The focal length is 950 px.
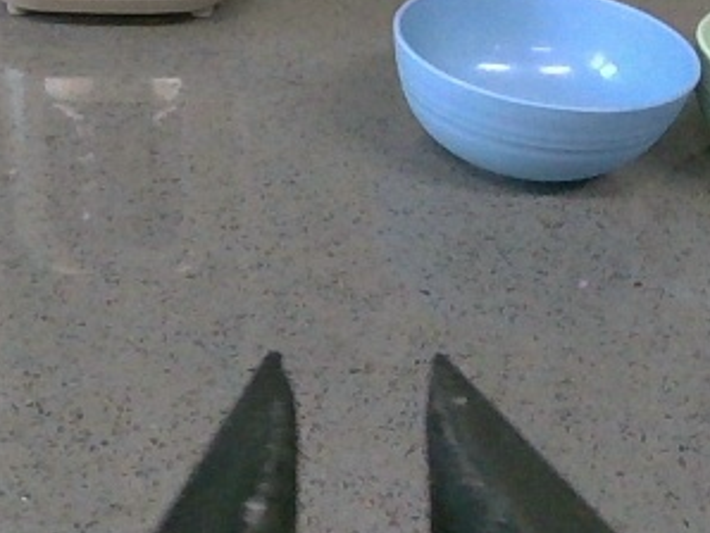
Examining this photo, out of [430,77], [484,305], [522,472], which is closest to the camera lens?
[522,472]

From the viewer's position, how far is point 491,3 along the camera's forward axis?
48.6 centimetres

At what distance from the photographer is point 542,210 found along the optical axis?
424 millimetres

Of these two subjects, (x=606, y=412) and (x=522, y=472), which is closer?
(x=522, y=472)

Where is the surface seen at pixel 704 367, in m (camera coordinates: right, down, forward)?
(0.123, 0.035, 0.355)

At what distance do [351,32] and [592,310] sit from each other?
0.844ft

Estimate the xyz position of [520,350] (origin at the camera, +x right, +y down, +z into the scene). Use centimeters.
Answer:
(5.8, 2.9, 35.1)

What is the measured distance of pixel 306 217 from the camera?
40.2 centimetres

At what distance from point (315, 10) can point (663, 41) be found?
0.216m

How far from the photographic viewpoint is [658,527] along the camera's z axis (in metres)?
0.296

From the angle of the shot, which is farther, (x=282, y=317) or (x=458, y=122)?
(x=458, y=122)

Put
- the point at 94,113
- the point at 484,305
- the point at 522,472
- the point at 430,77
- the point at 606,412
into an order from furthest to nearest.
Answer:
1. the point at 94,113
2. the point at 430,77
3. the point at 484,305
4. the point at 606,412
5. the point at 522,472

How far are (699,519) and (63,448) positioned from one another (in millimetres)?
192

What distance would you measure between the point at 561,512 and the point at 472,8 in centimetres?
43.3

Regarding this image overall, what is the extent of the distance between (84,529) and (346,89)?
0.959 feet

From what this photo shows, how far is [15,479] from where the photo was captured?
0.914 feet

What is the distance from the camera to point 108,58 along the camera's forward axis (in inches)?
19.84

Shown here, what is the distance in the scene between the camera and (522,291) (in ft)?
1.241

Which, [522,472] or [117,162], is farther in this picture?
[117,162]

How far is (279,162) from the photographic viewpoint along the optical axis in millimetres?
433

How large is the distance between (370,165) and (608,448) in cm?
17.6

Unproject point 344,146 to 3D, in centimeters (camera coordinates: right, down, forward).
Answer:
(-0.6, -5.8, 45.2)

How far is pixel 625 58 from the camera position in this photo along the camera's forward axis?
476mm
